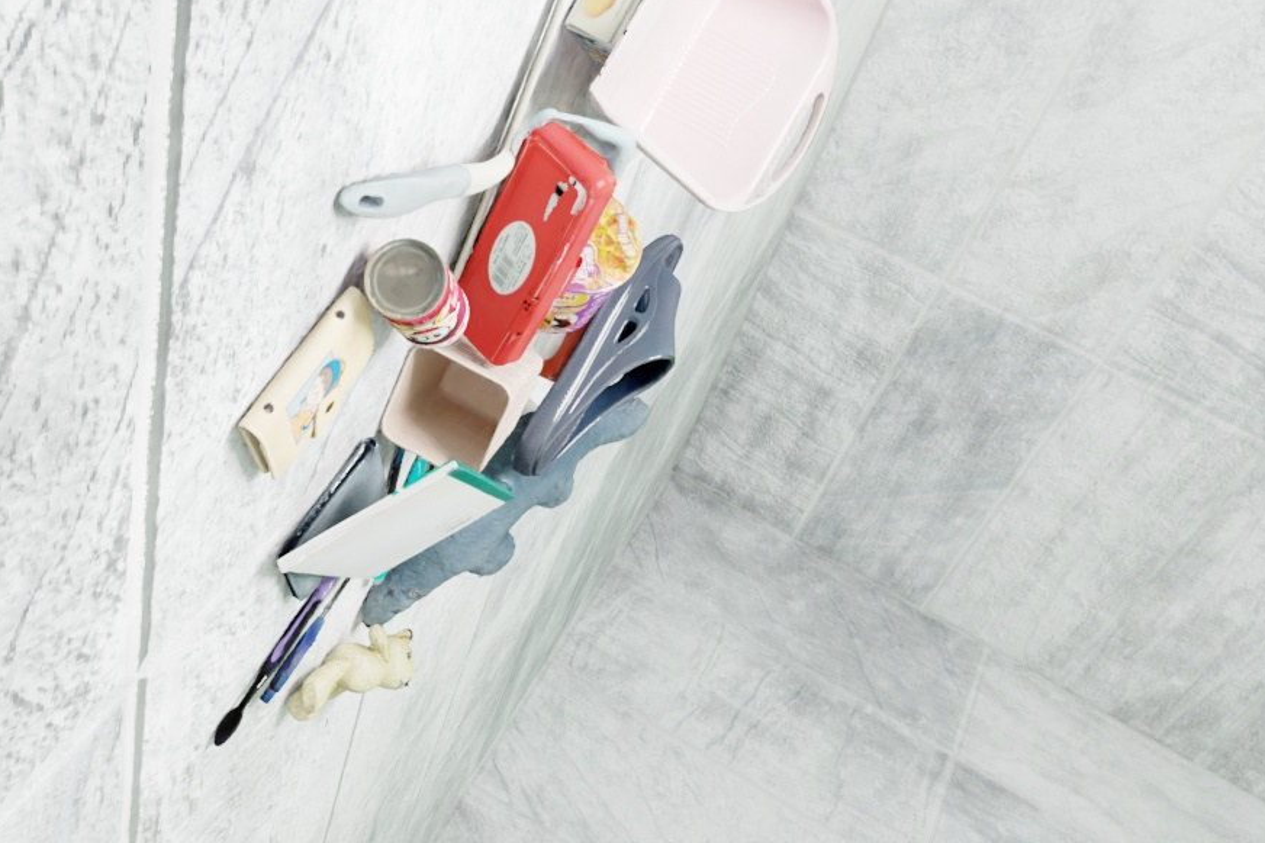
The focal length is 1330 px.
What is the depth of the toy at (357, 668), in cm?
126.4
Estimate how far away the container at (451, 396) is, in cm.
108.4
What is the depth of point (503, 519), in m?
1.37
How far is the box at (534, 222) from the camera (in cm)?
100.3
